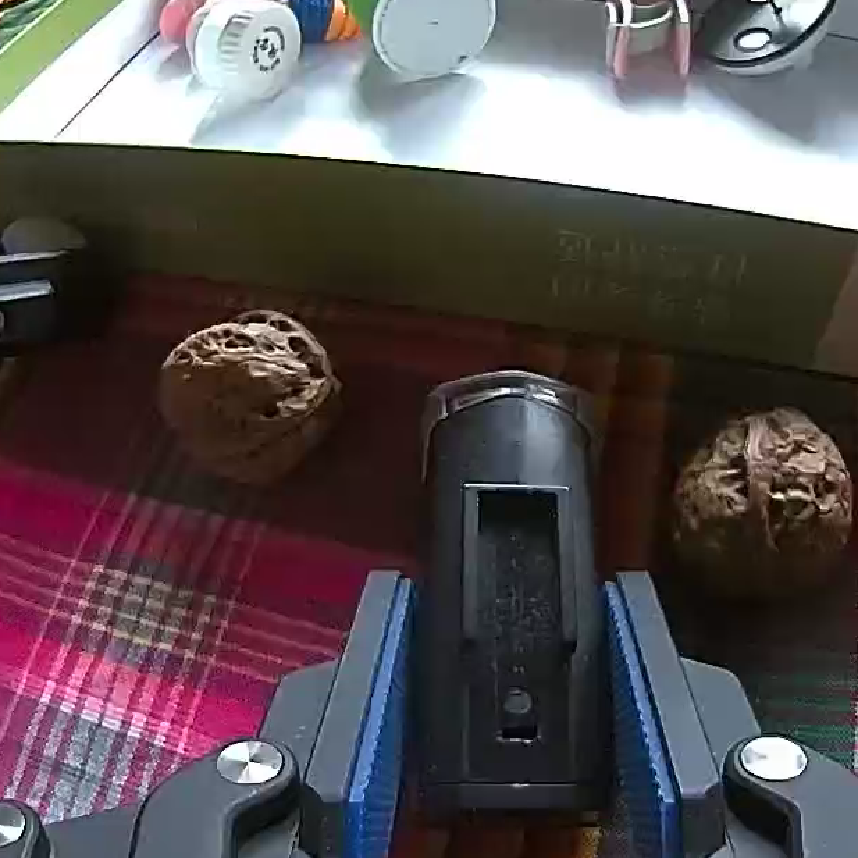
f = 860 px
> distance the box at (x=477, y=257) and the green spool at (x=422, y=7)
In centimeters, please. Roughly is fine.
9 cm
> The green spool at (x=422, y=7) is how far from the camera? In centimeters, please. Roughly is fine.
21 cm
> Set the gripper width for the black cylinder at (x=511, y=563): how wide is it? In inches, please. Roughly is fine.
1 in
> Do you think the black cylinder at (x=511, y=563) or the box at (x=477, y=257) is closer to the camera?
The black cylinder
